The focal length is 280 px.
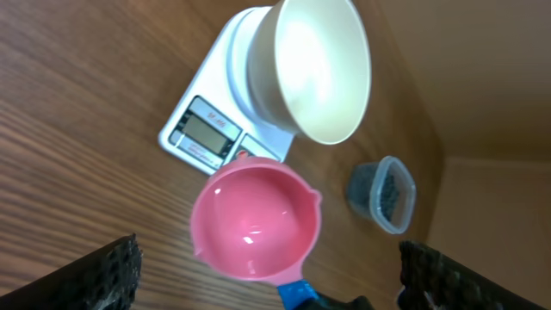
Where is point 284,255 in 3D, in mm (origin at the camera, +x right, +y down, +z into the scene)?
(5, 63, 177)

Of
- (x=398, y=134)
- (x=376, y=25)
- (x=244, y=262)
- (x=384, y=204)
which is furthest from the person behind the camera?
(x=398, y=134)

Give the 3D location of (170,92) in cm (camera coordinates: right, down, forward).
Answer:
(-10.7, -6.4, 28.2)

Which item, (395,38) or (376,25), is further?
(395,38)

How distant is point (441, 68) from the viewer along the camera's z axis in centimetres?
64.4

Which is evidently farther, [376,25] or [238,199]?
[376,25]

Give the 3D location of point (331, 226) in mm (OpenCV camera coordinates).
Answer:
(97, 126, 494)

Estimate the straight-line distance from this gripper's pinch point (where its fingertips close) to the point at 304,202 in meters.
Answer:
0.08

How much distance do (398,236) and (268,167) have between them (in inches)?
26.00

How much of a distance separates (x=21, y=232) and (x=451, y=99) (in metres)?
0.85

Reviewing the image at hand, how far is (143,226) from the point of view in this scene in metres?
0.27

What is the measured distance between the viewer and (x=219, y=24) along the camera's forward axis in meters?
0.32

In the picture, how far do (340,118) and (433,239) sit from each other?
0.73 metres

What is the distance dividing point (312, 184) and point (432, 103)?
0.51m

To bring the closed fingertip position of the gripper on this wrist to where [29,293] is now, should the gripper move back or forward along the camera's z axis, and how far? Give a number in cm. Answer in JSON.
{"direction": "back", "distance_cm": 3.7}

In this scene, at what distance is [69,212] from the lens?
229 mm

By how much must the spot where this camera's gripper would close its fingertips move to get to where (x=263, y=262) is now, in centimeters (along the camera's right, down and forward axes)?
(-0.7, 3.3, 8.0)

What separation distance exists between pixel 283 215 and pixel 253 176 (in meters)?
0.04

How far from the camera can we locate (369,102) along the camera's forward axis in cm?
56.5

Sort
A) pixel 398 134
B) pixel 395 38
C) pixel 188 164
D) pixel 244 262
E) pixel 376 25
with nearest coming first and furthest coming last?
pixel 244 262
pixel 188 164
pixel 376 25
pixel 395 38
pixel 398 134

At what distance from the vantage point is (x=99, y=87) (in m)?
0.24

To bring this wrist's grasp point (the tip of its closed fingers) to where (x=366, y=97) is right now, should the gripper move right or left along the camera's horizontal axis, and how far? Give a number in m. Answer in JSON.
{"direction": "right", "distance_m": 0.113}

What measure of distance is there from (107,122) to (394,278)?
0.73 metres

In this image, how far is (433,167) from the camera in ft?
2.82

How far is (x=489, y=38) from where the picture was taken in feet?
1.76

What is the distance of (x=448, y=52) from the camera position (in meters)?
0.60

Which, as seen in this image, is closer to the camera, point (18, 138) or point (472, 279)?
point (472, 279)
